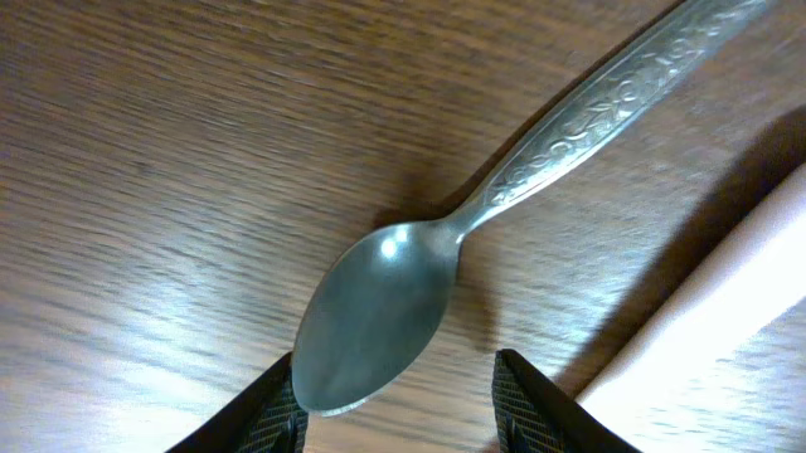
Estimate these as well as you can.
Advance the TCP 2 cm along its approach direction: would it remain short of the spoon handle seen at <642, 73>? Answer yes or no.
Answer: No
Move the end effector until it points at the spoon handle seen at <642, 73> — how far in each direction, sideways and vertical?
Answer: 4.4 cm to the right and 6.5 cm up
